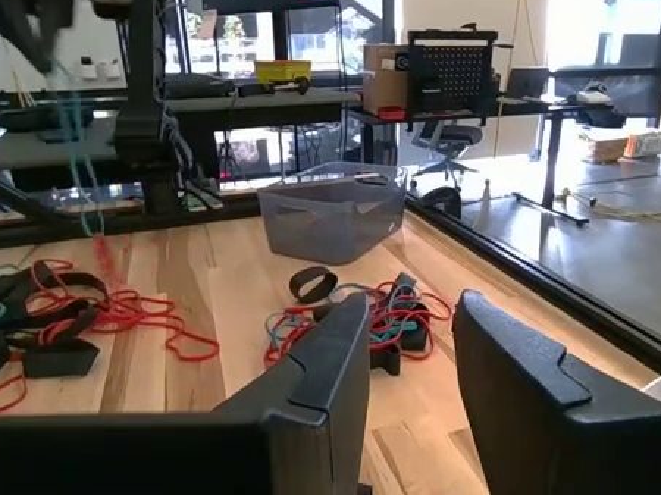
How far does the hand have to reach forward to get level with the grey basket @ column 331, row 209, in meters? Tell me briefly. 0.424 m or so.
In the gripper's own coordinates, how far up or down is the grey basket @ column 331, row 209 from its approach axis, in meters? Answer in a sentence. It's 0.110 m down.
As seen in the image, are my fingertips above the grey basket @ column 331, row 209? No.
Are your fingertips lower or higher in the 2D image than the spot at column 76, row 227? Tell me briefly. The fingertips are lower in the 2D image.
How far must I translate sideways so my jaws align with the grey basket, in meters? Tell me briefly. Looks like 0.058 m to the left.
